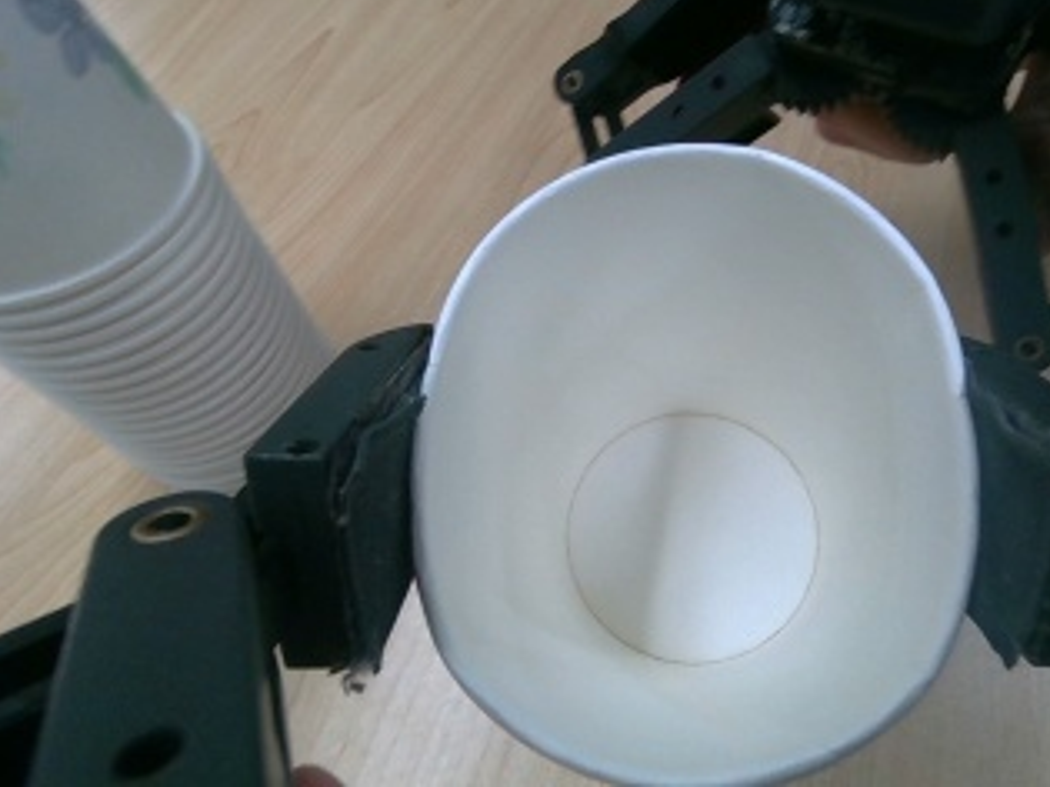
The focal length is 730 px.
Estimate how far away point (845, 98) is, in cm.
15.7
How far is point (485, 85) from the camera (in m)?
0.354
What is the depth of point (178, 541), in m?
0.068
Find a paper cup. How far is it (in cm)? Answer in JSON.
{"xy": [691, 471], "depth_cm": 13.3}
